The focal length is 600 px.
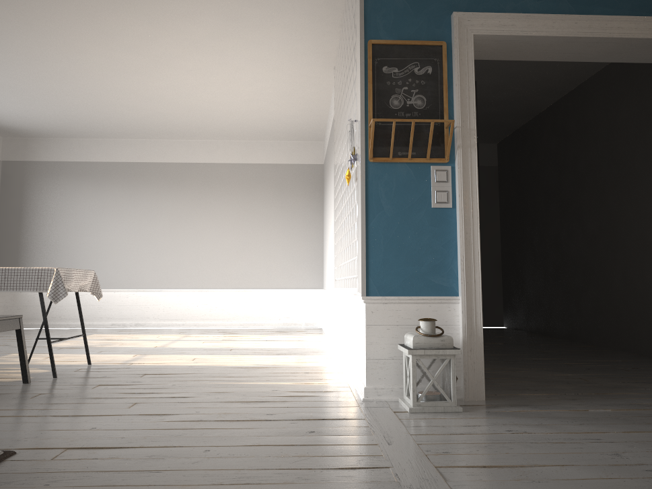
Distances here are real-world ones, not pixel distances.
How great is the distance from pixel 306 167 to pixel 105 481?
309 inches

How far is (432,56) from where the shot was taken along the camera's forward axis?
12.0 feet

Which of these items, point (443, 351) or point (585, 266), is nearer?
point (443, 351)

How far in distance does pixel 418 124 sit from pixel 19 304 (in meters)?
7.95

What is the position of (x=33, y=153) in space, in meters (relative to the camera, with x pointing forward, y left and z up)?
(9.46, 4.68, 1.46)

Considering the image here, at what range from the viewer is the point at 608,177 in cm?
627

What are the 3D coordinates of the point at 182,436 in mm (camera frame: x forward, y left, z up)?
(2657, 625, -836)

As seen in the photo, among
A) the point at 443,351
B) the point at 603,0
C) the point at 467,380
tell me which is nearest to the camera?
the point at 443,351

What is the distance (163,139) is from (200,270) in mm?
2212

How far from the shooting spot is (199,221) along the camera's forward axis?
9.51 m

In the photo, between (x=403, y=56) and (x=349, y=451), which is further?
(x=403, y=56)

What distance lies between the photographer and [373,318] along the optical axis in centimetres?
353

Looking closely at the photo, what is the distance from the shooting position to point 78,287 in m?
4.78

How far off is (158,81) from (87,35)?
4.35 feet

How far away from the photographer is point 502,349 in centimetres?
627

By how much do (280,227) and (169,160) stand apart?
6.92ft

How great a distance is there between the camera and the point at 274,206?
31.4ft

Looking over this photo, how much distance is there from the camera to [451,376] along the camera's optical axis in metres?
3.21

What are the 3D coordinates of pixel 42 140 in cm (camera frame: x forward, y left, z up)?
(949, 456, 167)

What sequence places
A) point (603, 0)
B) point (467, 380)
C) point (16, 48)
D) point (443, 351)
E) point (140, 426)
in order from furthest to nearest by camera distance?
point (16, 48) → point (603, 0) → point (467, 380) → point (443, 351) → point (140, 426)

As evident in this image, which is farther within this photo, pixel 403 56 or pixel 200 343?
pixel 200 343

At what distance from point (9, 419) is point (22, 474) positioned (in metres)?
1.01

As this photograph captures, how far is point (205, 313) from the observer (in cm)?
942
